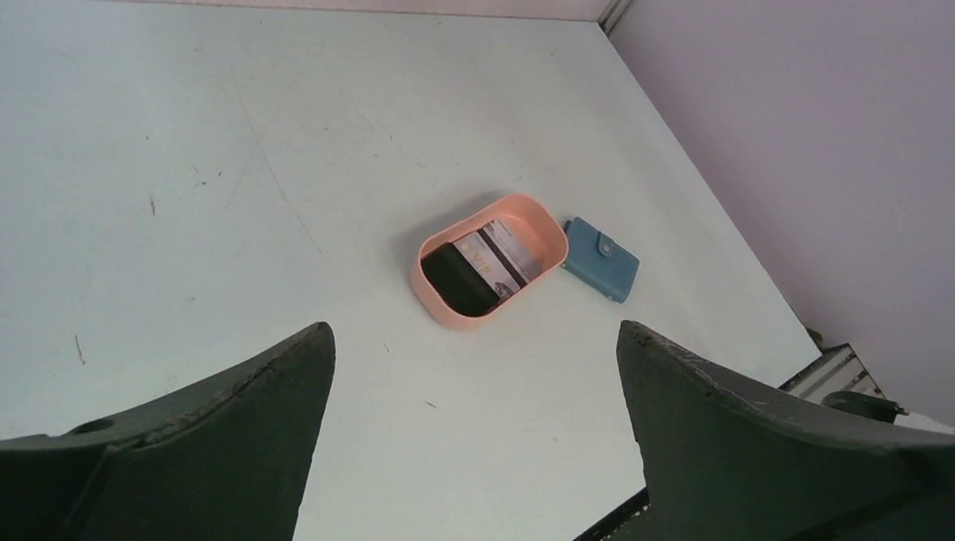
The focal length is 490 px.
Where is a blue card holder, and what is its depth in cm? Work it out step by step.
Position in the image: (601, 264)
Opposite edges: (569, 241), (632, 282)
Size in pixels = sqrt((632 - 569)**2 + (282 - 241)**2) = 75 px
Real size ~ 9.6 cm
Depth = focal length * real size / size in pixels = 490 * 9.6 / 75 = 62.7 cm
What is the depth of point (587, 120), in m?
0.758
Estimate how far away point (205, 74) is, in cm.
52.2
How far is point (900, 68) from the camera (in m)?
0.625
